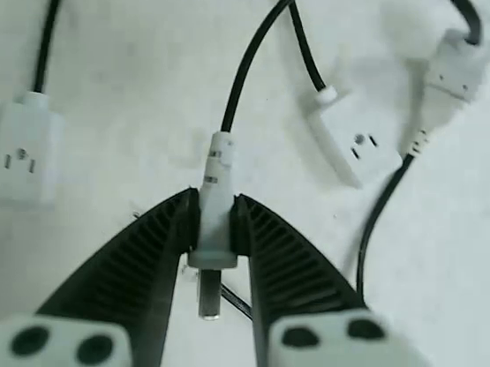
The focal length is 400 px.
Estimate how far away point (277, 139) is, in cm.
22.2
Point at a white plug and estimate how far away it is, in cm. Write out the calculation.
Position in the image: (23, 168)
Edge pixels: (18, 201), (35, 92)
Size in pixels = sqrt((35 - 18)^2 + (201 - 92)^2) = 110 px
True size: about 5.8 cm
Depth = focal length * true size / size in pixels = 400 * 5.8 / 110 = 21.1 cm
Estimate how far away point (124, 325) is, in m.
0.08
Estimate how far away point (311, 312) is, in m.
0.08
